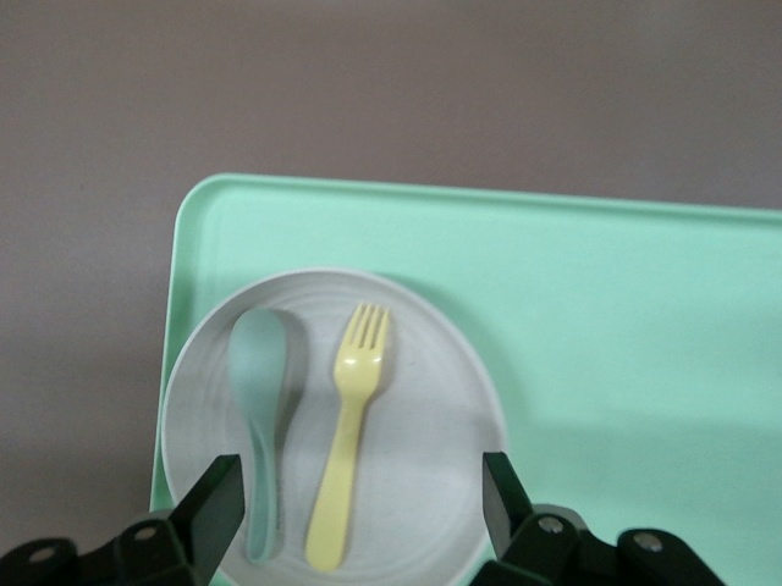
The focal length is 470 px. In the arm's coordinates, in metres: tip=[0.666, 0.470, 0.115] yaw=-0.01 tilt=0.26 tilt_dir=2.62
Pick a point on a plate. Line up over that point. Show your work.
Plate: at (433, 420)
Going straight down, the gripper lands at: (415, 402)
Error right in the image ≈ 0.009 m
Error up in the image ≈ -0.010 m
Image right, in the arm's axes = (cos(yaw), sin(yaw)) = (cos(-0.01), sin(-0.01)) = (1.000, -0.010)
Image up, in the arm's axes = (-sin(yaw), cos(yaw)) = (0.010, 1.000)
Move = error right × image right + error up × image up = 0.009 × (1.000, -0.010) + (-0.010) × (0.010, 1.000) = (0.009, -0.010) m
Goal = tip + move = (0.666, 0.470) + (0.009, -0.010) = (0.675, 0.460) m
Length of the move = √(0.009² + (-0.010)²) = 0.013 m
Lined up before the move (within 0.02 m)? 0.013 < 0.02, so yes
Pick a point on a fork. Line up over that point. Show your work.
Fork: at (359, 354)
Going straight down, the gripper lands at: (415, 402)
Error right in the image ≈ -0.028 m
Error up in the image ≈ 0.029 m
Image right, in the arm's axes = (cos(yaw), sin(yaw)) = (cos(-0.01), sin(-0.01)) = (1.000, -0.010)
Image up, in the arm's axes = (-sin(yaw), cos(yaw)) = (0.010, 1.000)
Move = error right × image right + error up × image up = -0.028 × (1.000, -0.010) + 0.029 × (0.010, 1.000) = (-0.028, 0.029) m
Goal = tip + move = (0.666, 0.470) + (-0.028, 0.029) = (0.638, 0.499) m
Length of the move = √((-0.028)² + 0.029²) = 0.040 m
Lined up before the move (within 0.02 m)? 0.040 ≥ 0.02, so no
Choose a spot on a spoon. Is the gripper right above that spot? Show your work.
Spoon: at (257, 342)
Going straight down, the gripper lands at: (415, 402)
Error right in the image ≈ -0.082 m
Error up in the image ≈ 0.036 m
Image right, in the arm's axes = (cos(yaw), sin(yaw)) = (cos(-0.01), sin(-0.01)) = (1.000, -0.010)
Image up, in the arm's axes = (-sin(yaw), cos(yaw)) = (0.010, 1.000)
Move = error right × image right + error up × image up = -0.082 × (1.000, -0.010) + 0.036 × (0.010, 1.000) = (-0.082, 0.037) m
Goal = tip + move = (0.666, 0.470) + (-0.082, 0.037) = (0.584, 0.507) m
Length of the move = √((-0.082)² + 0.037²) = 0.090 m
Lined up (within 0.02 m)? 0.090 ≥ 0.02, so no
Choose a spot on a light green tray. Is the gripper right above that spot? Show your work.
Light green tray: at (620, 320)
Going straight down, the gripper lands at: (415, 402)
Error right in the image ≈ 0.109 m
Error up in the image ≈ 0.045 m
Image right, in the arm's axes = (cos(yaw), sin(yaw)) = (cos(-0.01), sin(-0.01)) = (1.000, -0.010)
Image up, in the arm's axes = (-sin(yaw), cos(yaw)) = (0.010, 1.000)
Move = error right × image right + error up × image up = 0.109 × (1.000, -0.010) + 0.045 × (0.010, 1.000) = (0.109, 0.044) m
Goal = tip + move = (0.666, 0.470) + (0.109, 0.044) = (0.775, 0.514) m
Length of the move = √(0.109² + 0.044²) = 0.118 m
Lined up (within 0.02 m)? 0.118 ≥ 0.02, so no
